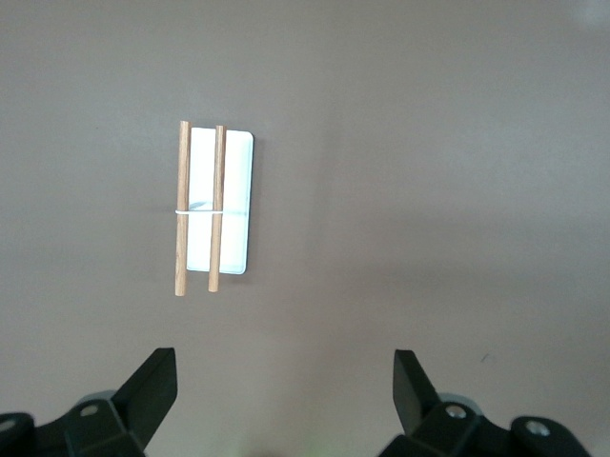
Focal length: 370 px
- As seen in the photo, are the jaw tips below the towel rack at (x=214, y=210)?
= yes
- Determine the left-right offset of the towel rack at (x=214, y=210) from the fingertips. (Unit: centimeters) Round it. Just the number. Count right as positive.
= -12
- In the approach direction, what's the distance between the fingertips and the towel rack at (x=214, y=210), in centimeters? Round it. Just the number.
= 37
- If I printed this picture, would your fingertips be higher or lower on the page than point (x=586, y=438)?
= higher
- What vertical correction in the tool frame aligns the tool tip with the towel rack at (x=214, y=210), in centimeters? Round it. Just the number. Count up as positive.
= 6
